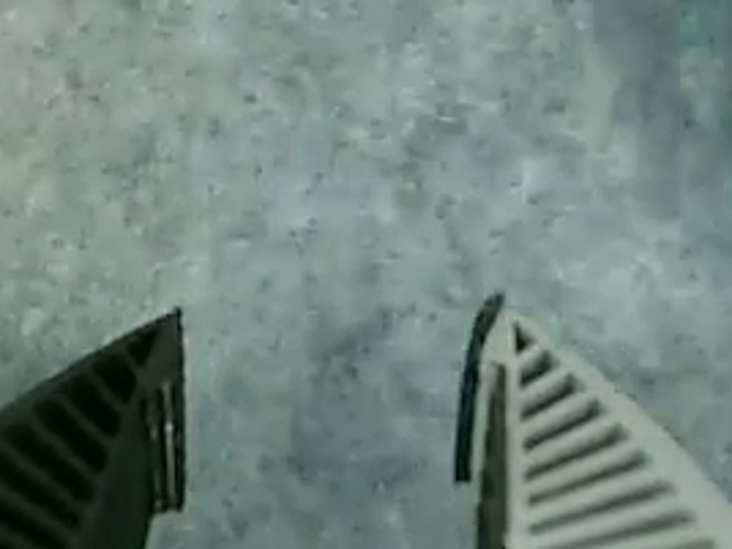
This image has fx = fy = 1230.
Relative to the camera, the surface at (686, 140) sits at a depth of 5 inches.
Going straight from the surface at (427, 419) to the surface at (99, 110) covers 2 inches.
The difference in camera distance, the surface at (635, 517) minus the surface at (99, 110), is -2 inches.
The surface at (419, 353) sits 6 inches from the camera.
